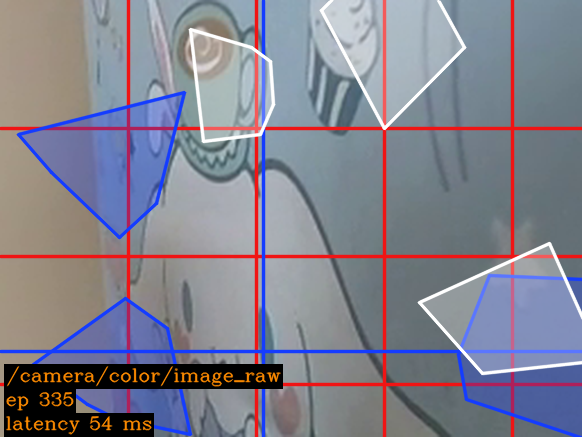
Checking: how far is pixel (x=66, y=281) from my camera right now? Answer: 67.9 centimeters.
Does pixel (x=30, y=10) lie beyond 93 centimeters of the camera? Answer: No.
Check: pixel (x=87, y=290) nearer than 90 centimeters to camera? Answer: Yes.
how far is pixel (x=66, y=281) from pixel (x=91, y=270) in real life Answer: 2.1 centimeters.
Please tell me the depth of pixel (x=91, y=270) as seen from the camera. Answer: 68.5 centimeters.
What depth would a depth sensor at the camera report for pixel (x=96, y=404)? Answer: 69.1 centimeters.
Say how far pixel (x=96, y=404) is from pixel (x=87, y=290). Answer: 9.2 centimeters.
